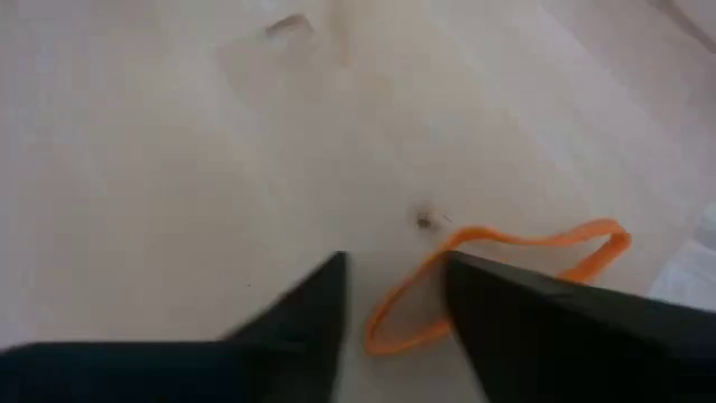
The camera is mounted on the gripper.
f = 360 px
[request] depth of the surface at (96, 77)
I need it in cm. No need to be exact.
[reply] 11 cm, roughly.
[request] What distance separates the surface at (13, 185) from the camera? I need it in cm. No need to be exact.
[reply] Around 10 cm.
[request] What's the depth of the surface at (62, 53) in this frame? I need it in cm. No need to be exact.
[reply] Somewhere near 11 cm.
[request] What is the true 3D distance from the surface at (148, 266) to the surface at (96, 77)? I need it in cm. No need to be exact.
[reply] That's roughly 7 cm.
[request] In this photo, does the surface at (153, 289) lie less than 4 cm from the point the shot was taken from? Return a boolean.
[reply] false
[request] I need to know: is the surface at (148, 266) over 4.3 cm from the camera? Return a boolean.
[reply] true
